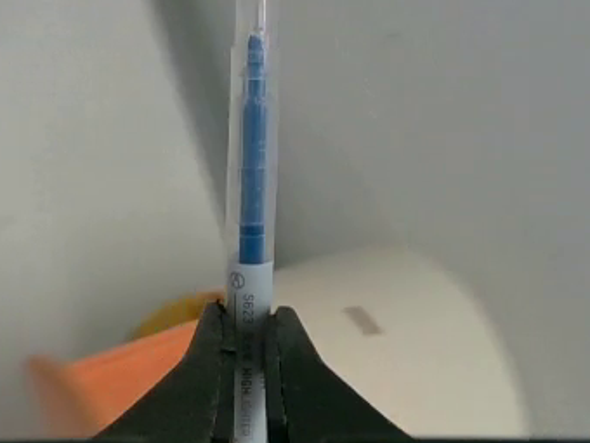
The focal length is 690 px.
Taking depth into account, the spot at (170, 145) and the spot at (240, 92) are 22.2 in apart.
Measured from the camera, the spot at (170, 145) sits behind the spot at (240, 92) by 21.7 in.
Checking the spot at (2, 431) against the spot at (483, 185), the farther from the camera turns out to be the spot at (483, 185).
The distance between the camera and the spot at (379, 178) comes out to 25.4 in.
